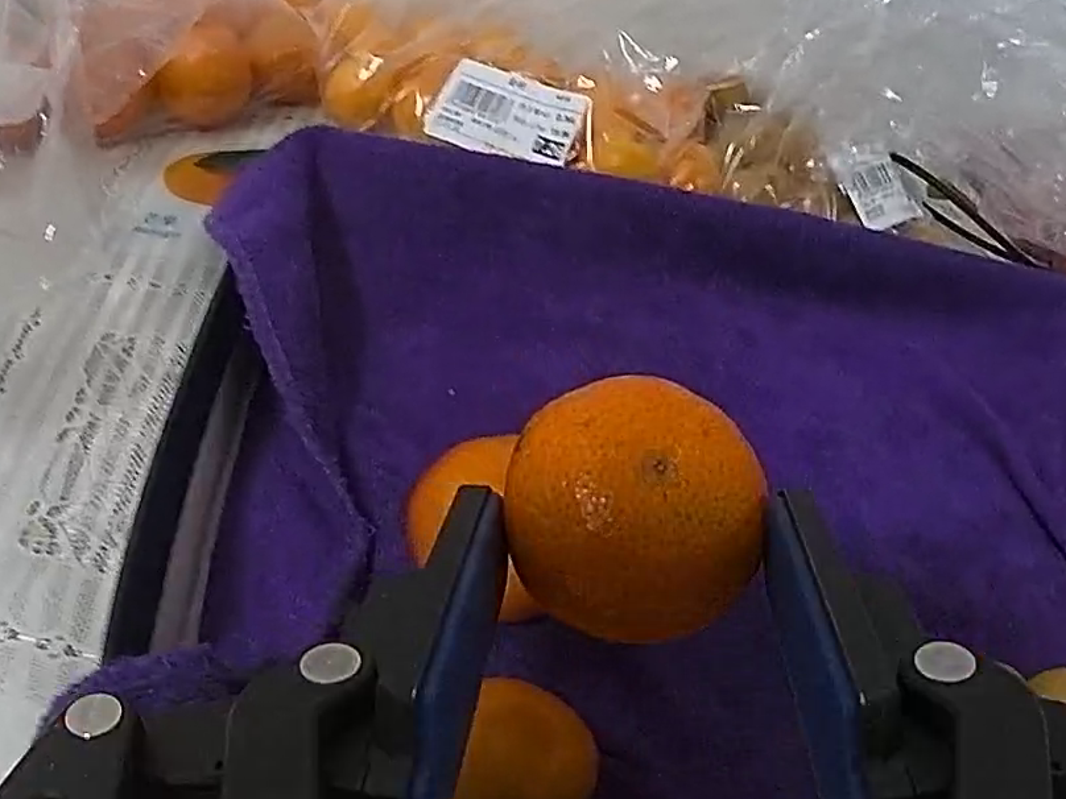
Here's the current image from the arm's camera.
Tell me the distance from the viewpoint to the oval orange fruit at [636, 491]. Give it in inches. around 4.2 inches
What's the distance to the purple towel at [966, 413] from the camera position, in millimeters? around 269 millimeters
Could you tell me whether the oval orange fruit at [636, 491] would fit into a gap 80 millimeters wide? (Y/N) Y
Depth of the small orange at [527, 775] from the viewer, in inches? around 4.4 inches
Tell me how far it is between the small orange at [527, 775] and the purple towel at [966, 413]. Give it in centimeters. around 20.9 centimeters
